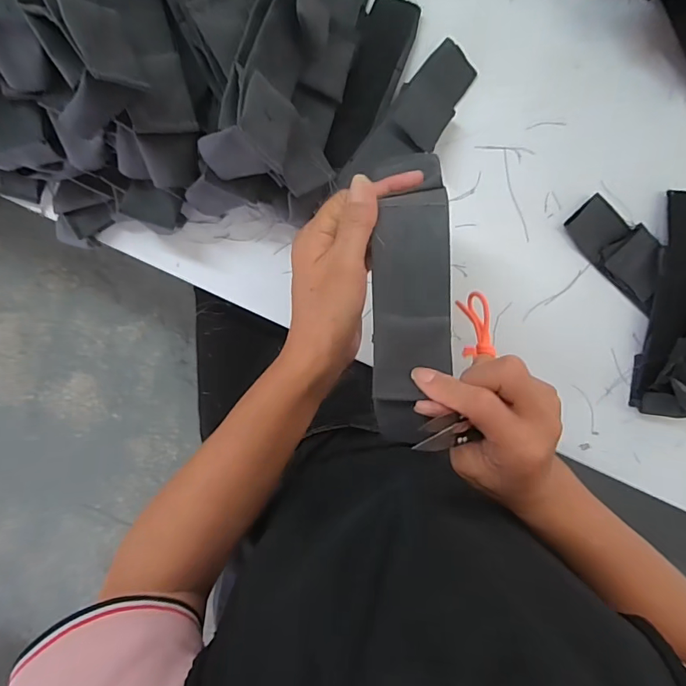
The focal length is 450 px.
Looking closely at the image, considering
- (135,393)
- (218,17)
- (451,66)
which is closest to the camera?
(218,17)

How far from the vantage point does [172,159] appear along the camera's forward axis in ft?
1.11

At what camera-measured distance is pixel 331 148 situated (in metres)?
0.39

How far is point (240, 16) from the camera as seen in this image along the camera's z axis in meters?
0.32

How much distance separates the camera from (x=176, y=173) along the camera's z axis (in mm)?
343

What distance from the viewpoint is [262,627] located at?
8.46 inches

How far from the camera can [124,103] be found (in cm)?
30.7

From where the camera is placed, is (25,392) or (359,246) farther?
(25,392)

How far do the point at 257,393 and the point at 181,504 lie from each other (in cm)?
8.4

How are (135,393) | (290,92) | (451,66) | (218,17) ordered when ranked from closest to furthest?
(218,17)
(290,92)
(451,66)
(135,393)

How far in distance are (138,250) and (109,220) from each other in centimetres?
3.6

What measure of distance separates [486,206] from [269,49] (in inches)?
8.87

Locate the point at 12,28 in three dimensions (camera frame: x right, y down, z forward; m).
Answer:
(-0.212, -0.202, 0.286)

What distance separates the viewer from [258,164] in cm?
32.5

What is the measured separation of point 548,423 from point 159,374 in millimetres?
1267

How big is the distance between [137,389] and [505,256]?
3.864 feet

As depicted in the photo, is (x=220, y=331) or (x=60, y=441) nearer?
(x=220, y=331)

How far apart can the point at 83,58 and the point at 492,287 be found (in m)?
0.35

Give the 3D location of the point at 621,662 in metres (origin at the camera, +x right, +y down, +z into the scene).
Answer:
(0.120, 0.138, 0.192)

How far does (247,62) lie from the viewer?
1.024ft

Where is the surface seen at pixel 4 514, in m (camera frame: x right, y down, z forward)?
(-1.088, 0.551, 1.435)

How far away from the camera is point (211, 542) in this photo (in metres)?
0.29

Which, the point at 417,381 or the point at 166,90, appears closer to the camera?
the point at 417,381
